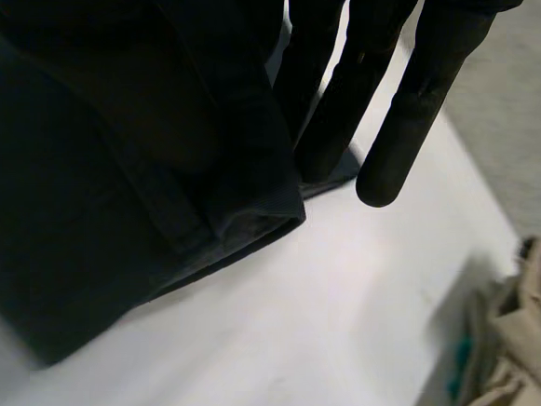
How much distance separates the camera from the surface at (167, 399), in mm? From where the picture was taken, the surface at (167, 399) is about 168 millimeters away.
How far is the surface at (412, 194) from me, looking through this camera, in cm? The depth of the surface at (412, 194) is 41.0 centimeters.
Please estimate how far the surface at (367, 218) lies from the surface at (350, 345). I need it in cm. Measured in 3D, the distance from the surface at (367, 218) to the surface at (350, 345) is 11.7 centimeters.
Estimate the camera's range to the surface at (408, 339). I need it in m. From the viewpoint of this photo, the surface at (408, 339) is 0.297 meters away.
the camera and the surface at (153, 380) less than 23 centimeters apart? yes
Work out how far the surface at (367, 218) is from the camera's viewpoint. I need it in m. Along the camera's viewing axis, the surface at (367, 218) is 0.328 meters out.
